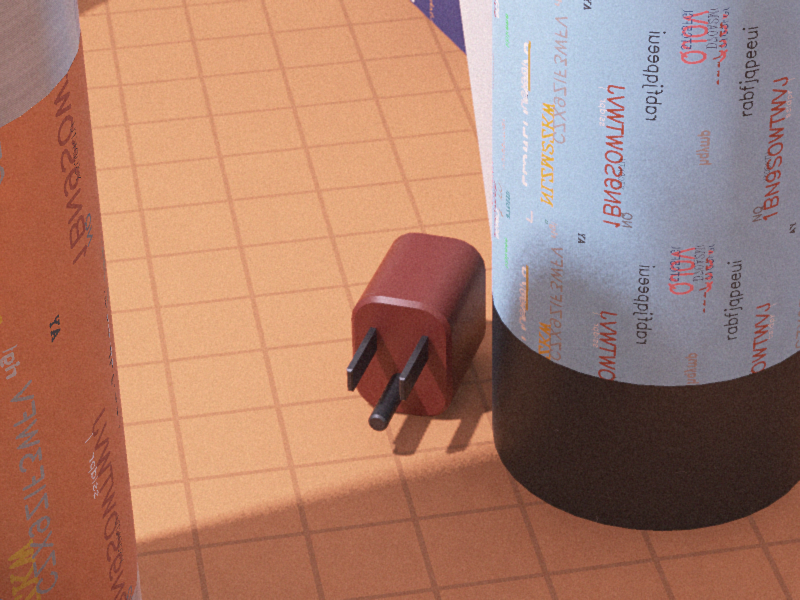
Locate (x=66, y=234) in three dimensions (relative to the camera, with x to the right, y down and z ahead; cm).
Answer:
(-5.6, -1.1, 39.0)

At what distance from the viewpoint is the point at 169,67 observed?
2.346 ft

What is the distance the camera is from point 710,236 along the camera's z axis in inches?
18.96

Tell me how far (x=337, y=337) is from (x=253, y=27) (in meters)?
0.176

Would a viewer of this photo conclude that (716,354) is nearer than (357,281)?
Yes

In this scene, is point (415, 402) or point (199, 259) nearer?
point (415, 402)

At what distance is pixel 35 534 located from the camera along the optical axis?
0.407m

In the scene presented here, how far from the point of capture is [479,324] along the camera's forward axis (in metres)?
0.571

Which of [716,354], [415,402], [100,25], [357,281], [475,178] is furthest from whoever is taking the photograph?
[100,25]

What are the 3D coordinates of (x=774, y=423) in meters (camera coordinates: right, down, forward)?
(0.083, 0.027, 0.517)

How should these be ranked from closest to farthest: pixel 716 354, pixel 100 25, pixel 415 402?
pixel 716 354 → pixel 415 402 → pixel 100 25

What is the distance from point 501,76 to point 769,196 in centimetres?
6.1

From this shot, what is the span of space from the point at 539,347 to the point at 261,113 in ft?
0.663

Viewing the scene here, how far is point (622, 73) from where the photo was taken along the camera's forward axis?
1.519 ft

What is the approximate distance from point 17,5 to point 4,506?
9.0cm

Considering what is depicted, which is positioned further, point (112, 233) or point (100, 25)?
point (100, 25)

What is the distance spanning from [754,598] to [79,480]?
0.539 feet

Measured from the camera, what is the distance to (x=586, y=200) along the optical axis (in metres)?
0.483

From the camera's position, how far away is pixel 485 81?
573 millimetres

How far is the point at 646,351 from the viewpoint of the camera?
0.498 meters

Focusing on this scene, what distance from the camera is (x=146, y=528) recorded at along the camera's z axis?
52.9 cm

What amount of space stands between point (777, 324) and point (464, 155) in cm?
18.2

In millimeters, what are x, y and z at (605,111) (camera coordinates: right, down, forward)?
(41, -38, 469)
